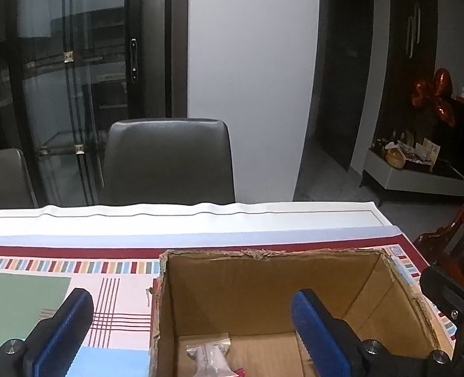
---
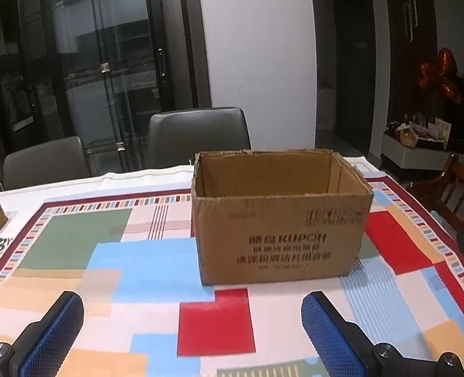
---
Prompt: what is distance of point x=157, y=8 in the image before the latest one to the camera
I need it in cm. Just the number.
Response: 102.7

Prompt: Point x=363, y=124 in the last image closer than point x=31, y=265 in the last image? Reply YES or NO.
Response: NO

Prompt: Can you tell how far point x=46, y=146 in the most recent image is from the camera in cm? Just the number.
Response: 79.9

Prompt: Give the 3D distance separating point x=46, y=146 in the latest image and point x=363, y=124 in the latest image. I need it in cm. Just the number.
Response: 308.6

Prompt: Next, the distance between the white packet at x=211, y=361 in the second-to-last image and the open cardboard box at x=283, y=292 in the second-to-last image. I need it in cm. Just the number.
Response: 10.5

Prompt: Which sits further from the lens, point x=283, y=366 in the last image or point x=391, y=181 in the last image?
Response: point x=391, y=181 in the last image

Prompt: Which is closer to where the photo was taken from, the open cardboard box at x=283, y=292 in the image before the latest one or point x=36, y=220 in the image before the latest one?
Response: open cardboard box at x=283, y=292 in the image before the latest one

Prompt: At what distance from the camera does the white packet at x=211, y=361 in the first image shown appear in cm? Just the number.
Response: 23.8

